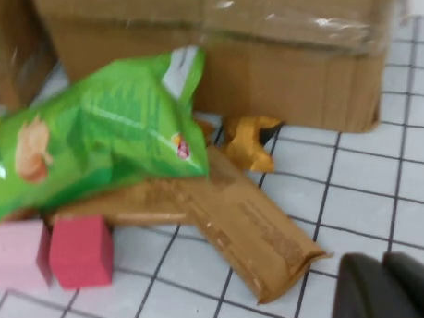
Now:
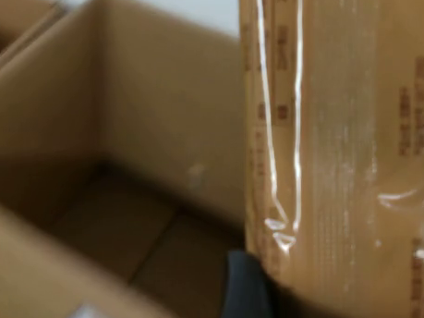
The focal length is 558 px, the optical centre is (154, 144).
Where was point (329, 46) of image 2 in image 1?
out of view
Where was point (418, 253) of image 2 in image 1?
out of view
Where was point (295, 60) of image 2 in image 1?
out of view
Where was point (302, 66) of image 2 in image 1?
out of view
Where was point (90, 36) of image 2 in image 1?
out of view
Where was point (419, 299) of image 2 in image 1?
out of view
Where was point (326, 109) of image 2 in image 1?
out of view
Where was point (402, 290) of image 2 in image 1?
out of view
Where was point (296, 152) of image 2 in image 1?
out of view
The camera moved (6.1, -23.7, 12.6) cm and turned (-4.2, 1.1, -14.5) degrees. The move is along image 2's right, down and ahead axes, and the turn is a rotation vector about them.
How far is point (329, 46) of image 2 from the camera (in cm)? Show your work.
In image 1: out of view, so can't triangulate
Estimated depth ≈ 8.9 cm
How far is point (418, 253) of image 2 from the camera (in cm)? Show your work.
In image 1: out of view, so can't triangulate
Estimated depth ≈ 8.9 cm
